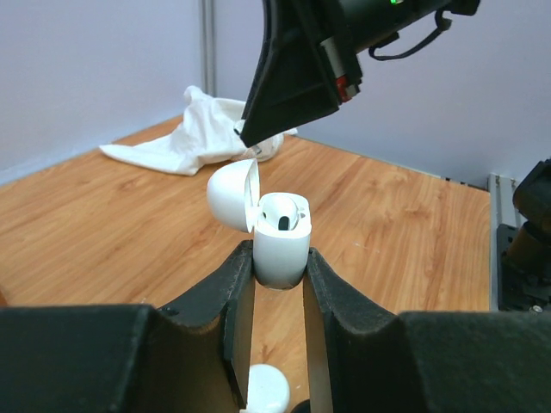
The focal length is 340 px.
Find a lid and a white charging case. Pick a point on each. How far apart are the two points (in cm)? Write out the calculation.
Lid: pixel (234, 185), depth ≈ 11.7 cm
White charging case: pixel (280, 251), depth ≈ 11.2 cm
Offset across the image ≈ 2.7 cm
Depth offset = 11.7 − 11.2 = 0.5 cm
Straight-line distance = √(offset across the image² + depth offset²) = √(2.7² + 0.5²) = 2.7 cm
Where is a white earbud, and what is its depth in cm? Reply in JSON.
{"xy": [280, 211], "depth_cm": 11.8}
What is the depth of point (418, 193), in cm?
61.8
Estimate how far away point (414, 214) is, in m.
0.56
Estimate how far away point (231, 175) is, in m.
0.12
